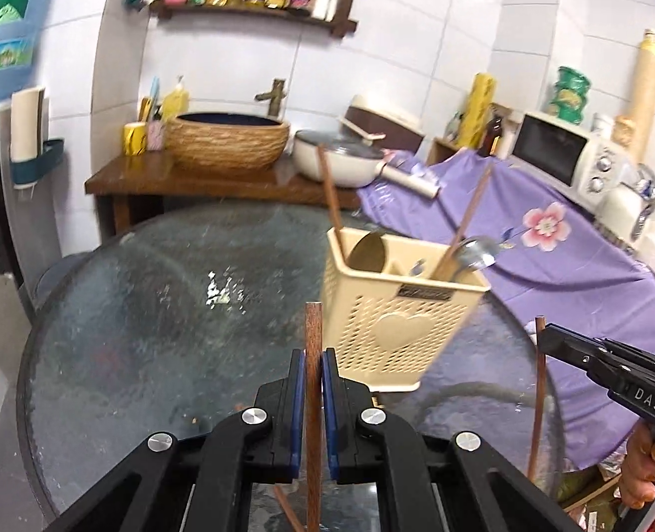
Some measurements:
The segment joining the surface at (x=61, y=388) and the surface at (x=297, y=167) has a length of 0.821 m.
The surface at (x=174, y=187) is at a depth of 0.709 m.
The surface at (x=61, y=388) and the surface at (x=492, y=203) differ in depth, and the closer of them is the surface at (x=61, y=388).
The surface at (x=321, y=23) sits deeper in the scene than the surface at (x=453, y=396), by 0.521 m.
